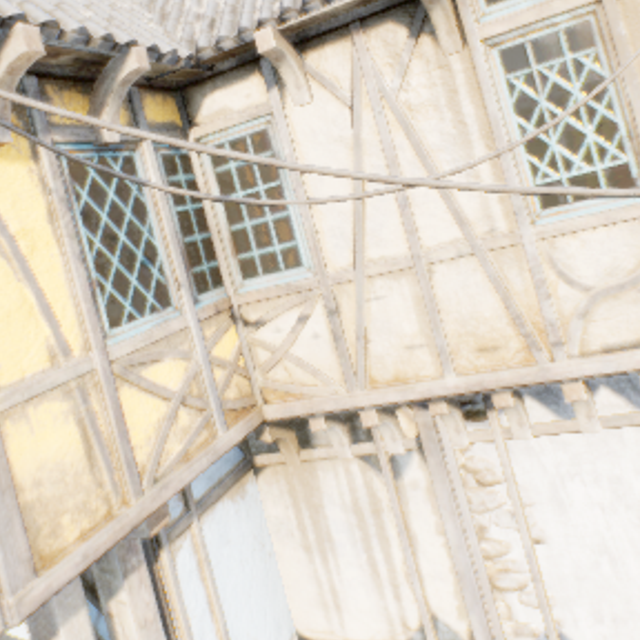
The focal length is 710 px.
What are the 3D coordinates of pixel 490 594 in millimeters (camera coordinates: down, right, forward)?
(2191, 1383, 6404)

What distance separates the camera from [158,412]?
495 centimetres

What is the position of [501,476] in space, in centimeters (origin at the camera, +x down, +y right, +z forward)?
(121, 146, 616)

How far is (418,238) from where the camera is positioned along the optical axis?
5.29 m

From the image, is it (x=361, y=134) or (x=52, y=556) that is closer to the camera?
(x=52, y=556)

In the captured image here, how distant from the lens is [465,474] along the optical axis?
6.27 m

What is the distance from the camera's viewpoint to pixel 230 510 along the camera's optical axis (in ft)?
21.6

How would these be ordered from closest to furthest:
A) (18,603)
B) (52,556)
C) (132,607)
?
(18,603), (52,556), (132,607)

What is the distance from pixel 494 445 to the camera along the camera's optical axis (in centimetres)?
611

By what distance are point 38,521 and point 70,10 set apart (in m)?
3.01

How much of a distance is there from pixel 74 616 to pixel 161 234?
2.56m

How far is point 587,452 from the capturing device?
19.2 ft

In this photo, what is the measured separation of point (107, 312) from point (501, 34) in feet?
10.7

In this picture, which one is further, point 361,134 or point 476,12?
point 361,134

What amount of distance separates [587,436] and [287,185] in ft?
9.95

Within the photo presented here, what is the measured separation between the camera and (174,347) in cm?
522

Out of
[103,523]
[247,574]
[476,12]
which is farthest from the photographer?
[247,574]

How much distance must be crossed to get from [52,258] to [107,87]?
1.25 m

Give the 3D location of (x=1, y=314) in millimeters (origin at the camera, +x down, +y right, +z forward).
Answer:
(-49, -1739, 3834)

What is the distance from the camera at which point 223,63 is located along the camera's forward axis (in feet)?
18.0

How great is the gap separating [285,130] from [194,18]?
1.17 meters

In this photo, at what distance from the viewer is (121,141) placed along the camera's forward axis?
16.2 feet

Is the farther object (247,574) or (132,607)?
(247,574)
